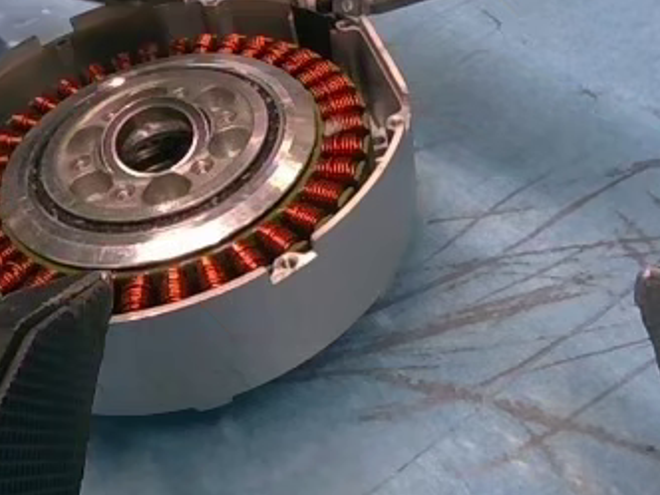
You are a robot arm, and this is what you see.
i need the depth for the surface at (x=414, y=285) Around 151 millimetres.
What's the z-distance of the motor housing located at (x=165, y=229) from the camera? Around 126 millimetres.
Using depth, how far is the motor housing located at (x=165, y=229) from the surface at (x=54, y=305)? Around 44 millimetres.
From the camera, how far is the surface at (x=577, y=354)? Around 137 millimetres.
The surface at (x=388, y=313) — depth? Around 148 millimetres.
Measure the straight-line distance from the surface at (x=388, y=313) to the surface at (x=165, y=348). Around 47 millimetres.
Would you say the surface at (x=86, y=313) or the surface at (x=165, y=348) is farther from the camera? The surface at (x=165, y=348).
